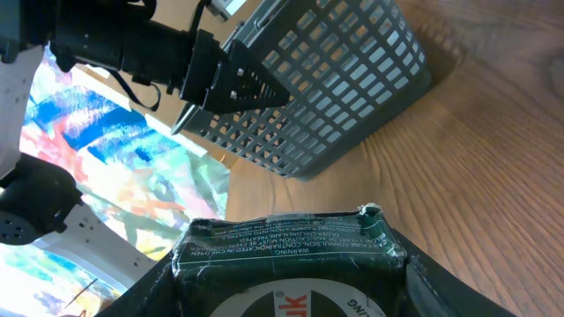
Q: Range to the spot at pixel <287, 283>?
A: approximately 70 millimetres
Q: What's the z-distance of the spot at pixel <223, 271> from the camera?
A: approximately 69 millimetres
Q: Calculate the distance from the spot at pixel <223, 271> to the spot at pixel <193, 150>.
A: approximately 994 millimetres
Q: The spot at pixel <193, 150> vs the spot at pixel <357, 196>: is the first one farther from the camera? Reply YES or NO.
A: YES
Q: Which is further off, the spot at pixel <79, 117> or the spot at pixel <25, 252>?
A: the spot at pixel <25, 252>
